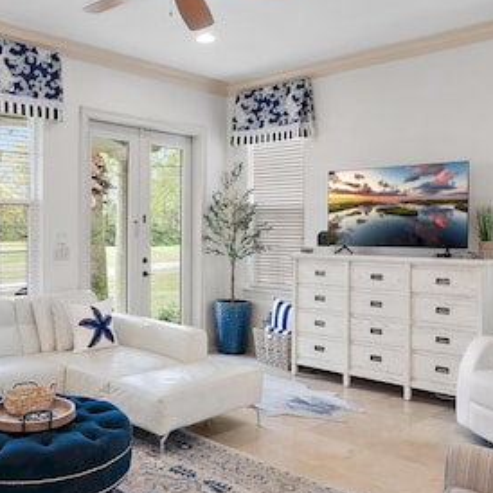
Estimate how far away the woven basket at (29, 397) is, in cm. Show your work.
Edges: (1, 401), (56, 390)
Real size ≈ 24.5 cm
Size in the image = sqrt((56 - 1)^2 + (401 - 390)^2) = 56 px
Focal length ≈ 610 px
Depth = focal length * real size / size in the image = 610 * 24.5 / 56 = 266.9 cm
